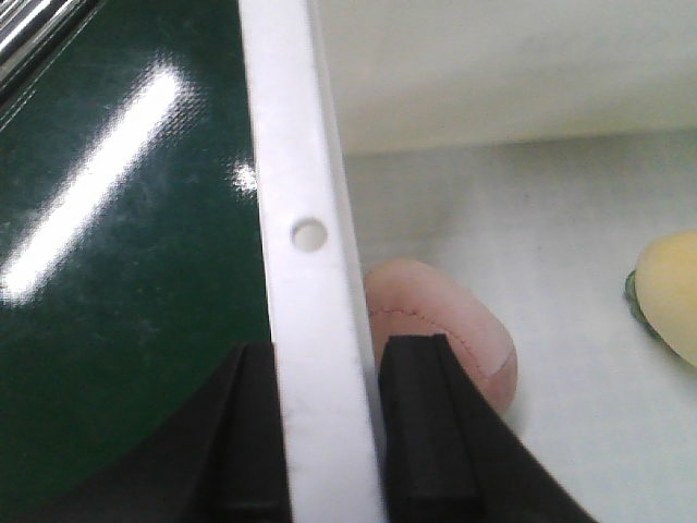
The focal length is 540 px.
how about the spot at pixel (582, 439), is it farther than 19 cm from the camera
Yes.
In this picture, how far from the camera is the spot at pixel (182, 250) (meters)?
0.334 m.
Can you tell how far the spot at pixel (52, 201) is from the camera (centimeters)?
34.0 cm.
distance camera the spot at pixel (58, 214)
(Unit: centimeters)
33.6 cm.
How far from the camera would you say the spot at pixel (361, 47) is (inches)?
10.4 in.
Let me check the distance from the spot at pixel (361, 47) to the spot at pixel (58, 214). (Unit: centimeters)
21.2 cm.
